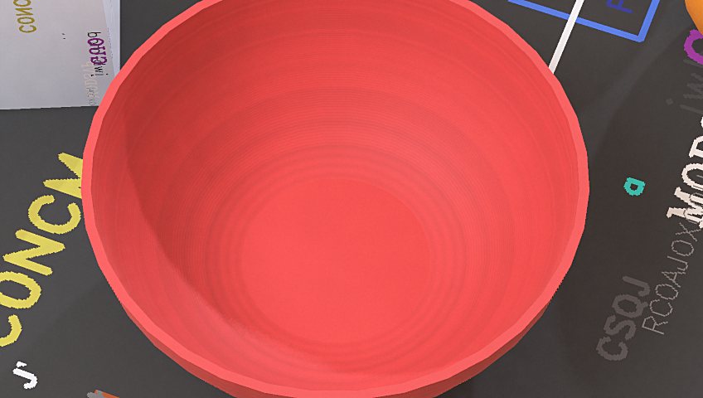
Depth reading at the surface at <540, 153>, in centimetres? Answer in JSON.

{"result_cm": 69.4}

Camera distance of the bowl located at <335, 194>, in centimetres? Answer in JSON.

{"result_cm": 72.3}

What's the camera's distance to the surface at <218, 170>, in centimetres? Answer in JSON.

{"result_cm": 71.9}

